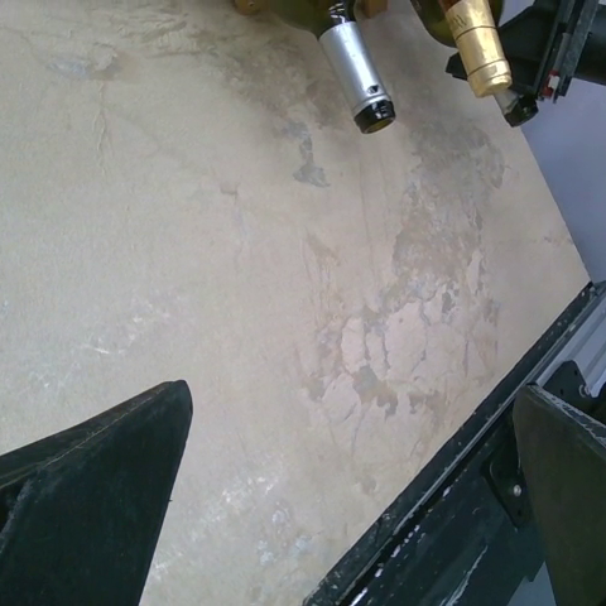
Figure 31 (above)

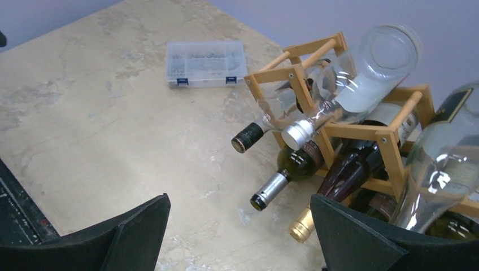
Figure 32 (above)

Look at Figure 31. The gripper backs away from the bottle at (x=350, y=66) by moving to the right.
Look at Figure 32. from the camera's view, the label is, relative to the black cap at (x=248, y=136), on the right.
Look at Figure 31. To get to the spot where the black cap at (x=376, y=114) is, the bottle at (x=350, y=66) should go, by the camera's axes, 1.8 cm right, 3.1 cm down and 0.2 cm forward.
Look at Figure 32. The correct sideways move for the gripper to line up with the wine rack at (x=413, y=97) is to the right.
